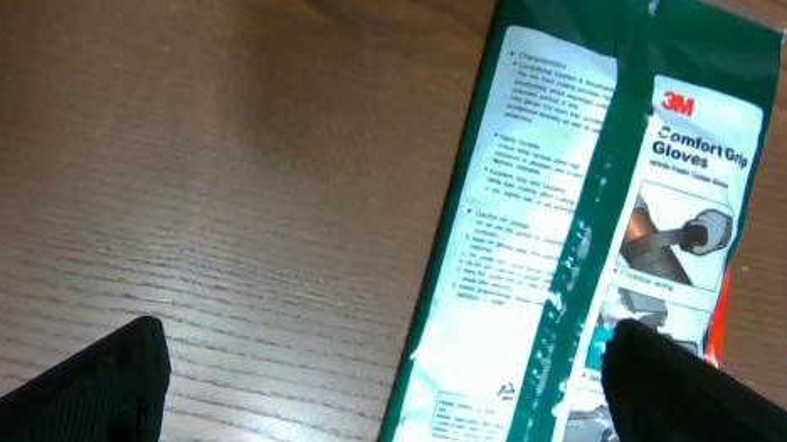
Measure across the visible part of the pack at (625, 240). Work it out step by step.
Physical span ≈ 13.1 cm
Endpoints: (448, 193), (726, 268)
Span in pixels = √((726 − 448)² + (268 − 193)²) = 288 px
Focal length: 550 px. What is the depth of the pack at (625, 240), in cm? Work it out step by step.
Distance = focal length × physical span / span in pixels = 550 × 13.1 / 288 = 25.0 cm
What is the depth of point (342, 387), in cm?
23.4
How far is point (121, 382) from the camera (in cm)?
8.2
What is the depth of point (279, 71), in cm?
22.4
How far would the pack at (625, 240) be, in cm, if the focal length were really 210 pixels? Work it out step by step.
Distance = focal length × physical span / span in pixels = 210 × 13.1 / 288 = 9.6 cm
